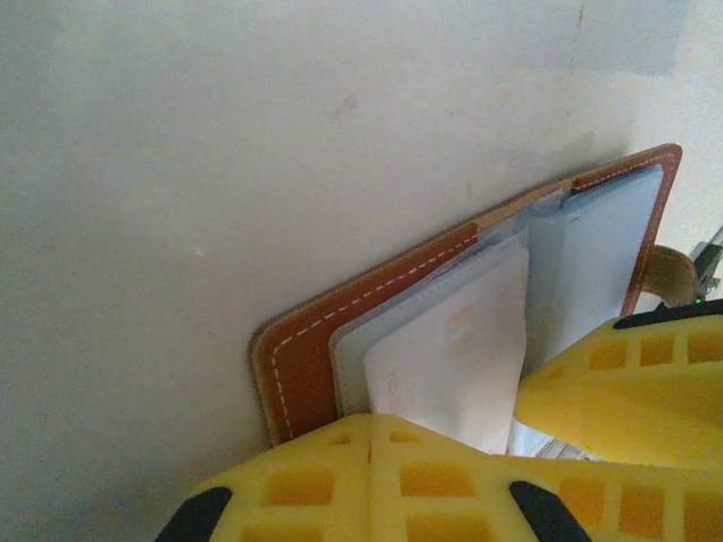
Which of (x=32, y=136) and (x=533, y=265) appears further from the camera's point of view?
(x=533, y=265)

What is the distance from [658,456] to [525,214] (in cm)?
7.8

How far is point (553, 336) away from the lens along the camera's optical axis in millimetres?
134

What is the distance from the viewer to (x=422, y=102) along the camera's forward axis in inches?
3.14

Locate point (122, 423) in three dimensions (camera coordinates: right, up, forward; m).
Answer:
(-0.033, -0.021, 0.061)

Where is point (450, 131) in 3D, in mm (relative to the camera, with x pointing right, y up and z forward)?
(18, 27, 88)

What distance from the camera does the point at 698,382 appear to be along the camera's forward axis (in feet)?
0.344

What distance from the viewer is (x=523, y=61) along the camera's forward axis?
0.096m

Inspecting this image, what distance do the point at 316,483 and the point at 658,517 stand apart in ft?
0.217

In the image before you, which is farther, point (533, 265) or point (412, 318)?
point (533, 265)

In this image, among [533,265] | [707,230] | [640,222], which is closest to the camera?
[533,265]

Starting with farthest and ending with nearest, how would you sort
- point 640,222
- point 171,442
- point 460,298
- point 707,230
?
point 707,230 → point 640,222 → point 460,298 → point 171,442

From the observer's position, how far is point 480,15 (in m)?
0.082

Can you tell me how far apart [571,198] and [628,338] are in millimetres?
43

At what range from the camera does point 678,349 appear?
0.371 feet

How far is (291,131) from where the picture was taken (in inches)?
2.51

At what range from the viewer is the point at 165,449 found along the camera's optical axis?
0.068 metres

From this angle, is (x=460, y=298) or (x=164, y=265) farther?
(x=460, y=298)

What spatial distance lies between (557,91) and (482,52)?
0.036m

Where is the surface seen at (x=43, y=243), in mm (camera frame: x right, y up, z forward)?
(-34, 3, 48)

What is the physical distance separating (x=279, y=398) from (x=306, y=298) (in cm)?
1.8

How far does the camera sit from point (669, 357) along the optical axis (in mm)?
117
